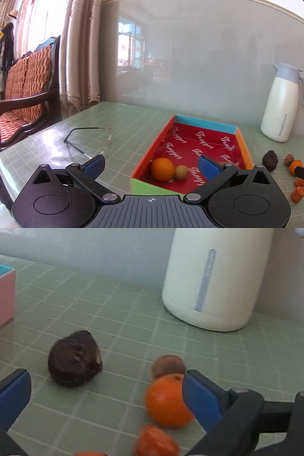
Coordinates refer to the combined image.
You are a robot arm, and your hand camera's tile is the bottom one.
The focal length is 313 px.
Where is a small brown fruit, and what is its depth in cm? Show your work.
Pixel: (168, 365)
Endpoints: (151, 369), (184, 362)
Apparent size = sqrt((184 - 151)^2 + (369 - 362)^2) = 34 px
Real size: about 2.9 cm
Distance = focal length * real size / apparent size = 313 * 2.9 / 34 = 26.7 cm
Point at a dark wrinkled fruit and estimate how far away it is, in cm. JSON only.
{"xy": [75, 358], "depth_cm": 25.0}
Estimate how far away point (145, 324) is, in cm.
36.9
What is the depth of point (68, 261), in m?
0.546
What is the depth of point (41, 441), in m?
0.192
